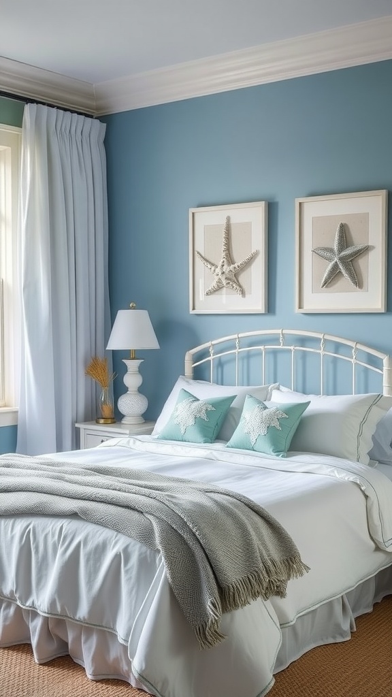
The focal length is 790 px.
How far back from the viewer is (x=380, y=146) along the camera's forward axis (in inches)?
167

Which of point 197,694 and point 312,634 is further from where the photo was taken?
point 312,634

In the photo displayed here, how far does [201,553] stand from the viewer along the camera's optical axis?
2607mm

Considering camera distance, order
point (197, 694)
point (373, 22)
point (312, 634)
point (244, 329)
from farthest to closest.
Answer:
point (244, 329), point (373, 22), point (312, 634), point (197, 694)

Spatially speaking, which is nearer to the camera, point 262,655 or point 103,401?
point 262,655

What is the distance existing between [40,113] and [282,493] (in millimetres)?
3047

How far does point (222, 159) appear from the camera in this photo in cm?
487

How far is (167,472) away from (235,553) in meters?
0.93

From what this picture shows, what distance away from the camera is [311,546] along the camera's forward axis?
3.02 metres

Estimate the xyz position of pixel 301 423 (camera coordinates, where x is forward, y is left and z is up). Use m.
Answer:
(3.93, -0.53, -0.37)

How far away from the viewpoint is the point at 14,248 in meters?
5.05

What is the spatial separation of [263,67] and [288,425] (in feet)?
7.02

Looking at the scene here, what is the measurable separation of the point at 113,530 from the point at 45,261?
2.53m

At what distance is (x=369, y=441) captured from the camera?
3.86m

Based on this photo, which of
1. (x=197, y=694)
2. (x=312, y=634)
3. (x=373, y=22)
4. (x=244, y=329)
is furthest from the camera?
(x=244, y=329)

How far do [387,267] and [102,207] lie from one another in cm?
208

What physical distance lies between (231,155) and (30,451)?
221 centimetres

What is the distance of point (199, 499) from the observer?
113 inches

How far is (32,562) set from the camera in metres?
2.97

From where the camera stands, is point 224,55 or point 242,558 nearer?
point 242,558

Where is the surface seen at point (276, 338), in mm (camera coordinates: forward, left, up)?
(4664, -476, 58)

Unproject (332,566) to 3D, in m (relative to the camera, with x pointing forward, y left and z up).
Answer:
(3.12, -0.54, -0.86)

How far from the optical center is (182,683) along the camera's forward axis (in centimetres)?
254
